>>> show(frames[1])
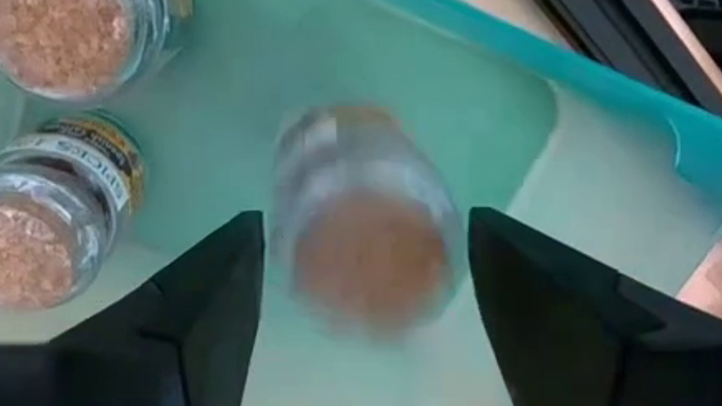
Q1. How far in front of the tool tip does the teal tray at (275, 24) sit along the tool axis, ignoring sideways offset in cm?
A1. Estimated 7.1 cm.

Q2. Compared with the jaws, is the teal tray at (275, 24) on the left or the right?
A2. It's left for the teal tray at (275, 24).

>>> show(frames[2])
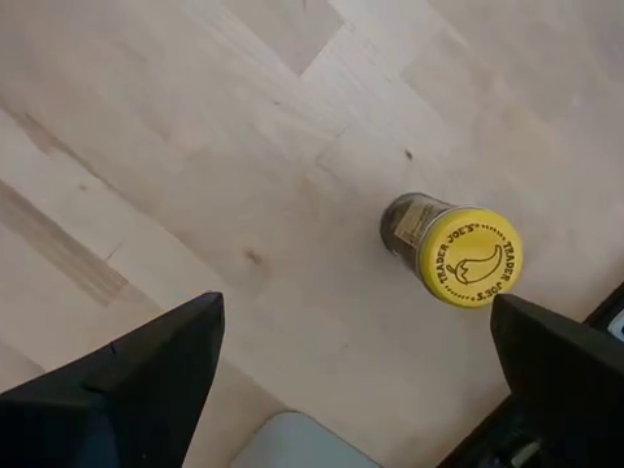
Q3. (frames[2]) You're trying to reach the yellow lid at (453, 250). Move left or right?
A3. Right, judging by the image.

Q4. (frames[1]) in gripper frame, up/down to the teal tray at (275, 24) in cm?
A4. About 3.1 cm up.

